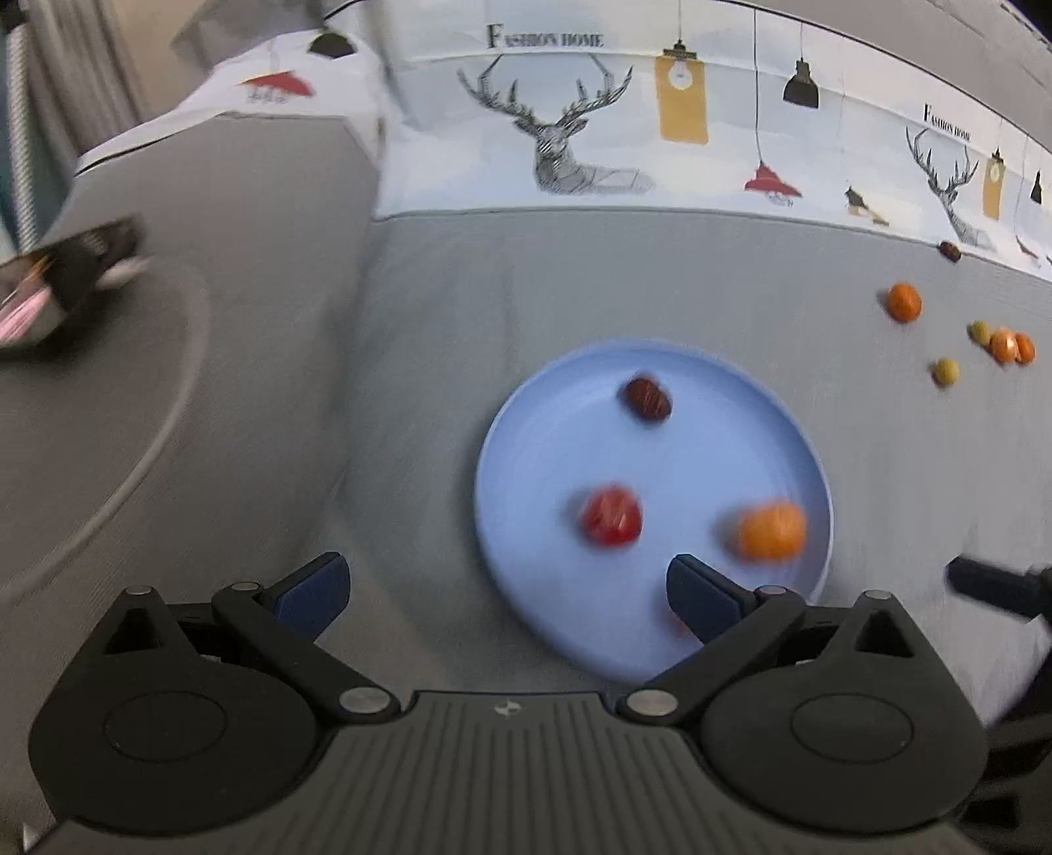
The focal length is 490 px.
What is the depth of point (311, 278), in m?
0.222
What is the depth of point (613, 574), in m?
0.235
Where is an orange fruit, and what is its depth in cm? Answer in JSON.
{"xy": [772, 533], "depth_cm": 22.0}
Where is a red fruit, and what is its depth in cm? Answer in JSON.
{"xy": [611, 521], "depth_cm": 23.1}
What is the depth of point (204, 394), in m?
0.156
